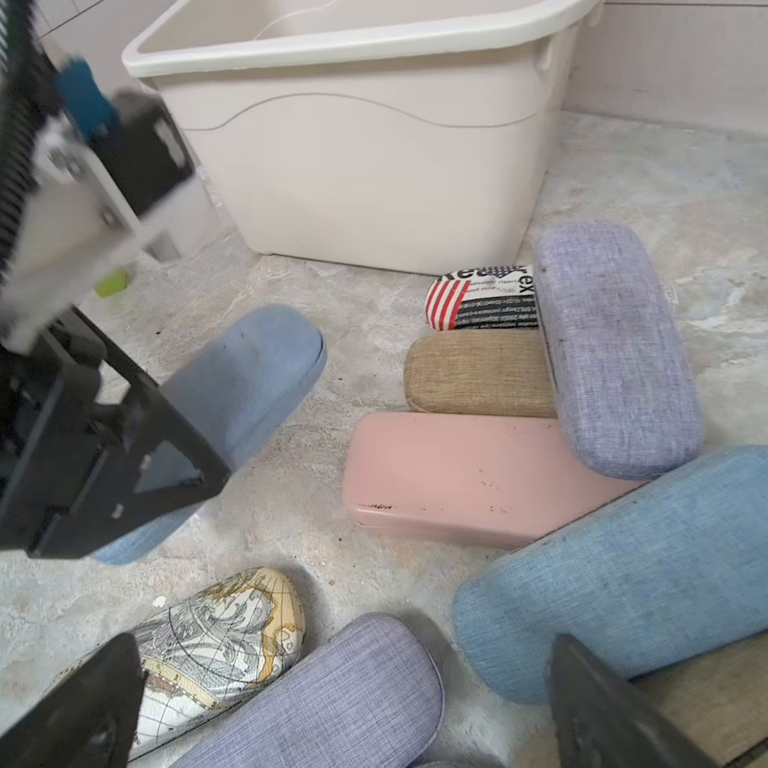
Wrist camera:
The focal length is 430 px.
**Question:** How far apart are the jaw tips and the pink case at (461,479) in inches?
**Answer:** 7 inches

